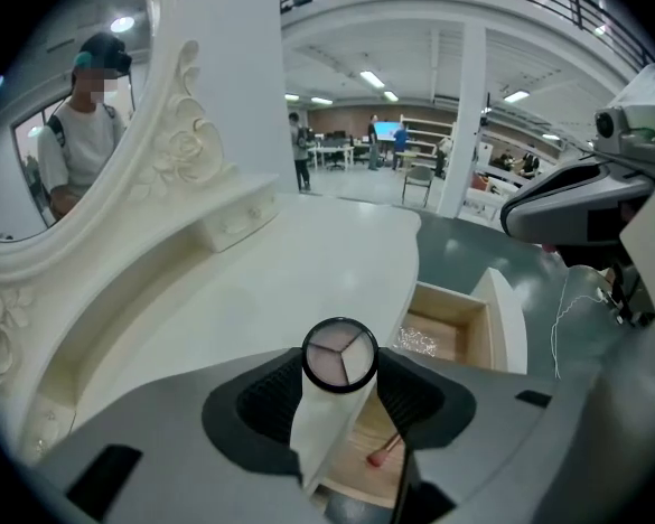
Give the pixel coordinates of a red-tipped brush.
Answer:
(382, 451)

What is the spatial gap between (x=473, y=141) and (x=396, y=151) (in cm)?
351.5

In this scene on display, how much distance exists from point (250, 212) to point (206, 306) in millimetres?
185

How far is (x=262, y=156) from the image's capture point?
0.46m

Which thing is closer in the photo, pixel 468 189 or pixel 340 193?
pixel 468 189

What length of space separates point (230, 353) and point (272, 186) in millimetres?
312

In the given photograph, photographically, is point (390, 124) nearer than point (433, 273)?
No

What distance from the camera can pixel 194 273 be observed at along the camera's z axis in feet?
0.81

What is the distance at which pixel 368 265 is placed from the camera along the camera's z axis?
22.8cm

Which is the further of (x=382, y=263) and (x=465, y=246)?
(x=465, y=246)

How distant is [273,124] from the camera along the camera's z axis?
449 millimetres

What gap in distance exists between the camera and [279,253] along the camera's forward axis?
0.874 feet

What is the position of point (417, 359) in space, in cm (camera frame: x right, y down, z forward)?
(4.2, 4.7, 6.7)

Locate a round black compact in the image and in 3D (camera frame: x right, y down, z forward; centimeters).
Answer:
(339, 353), at (0.7, 5.7, 9.7)

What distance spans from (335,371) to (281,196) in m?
0.50

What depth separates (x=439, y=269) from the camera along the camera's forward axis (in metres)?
1.35

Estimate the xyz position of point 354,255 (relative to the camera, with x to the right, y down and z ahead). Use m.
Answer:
(0.040, -0.009, 0.248)

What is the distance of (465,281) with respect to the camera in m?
1.21

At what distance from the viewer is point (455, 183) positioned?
169.2 centimetres
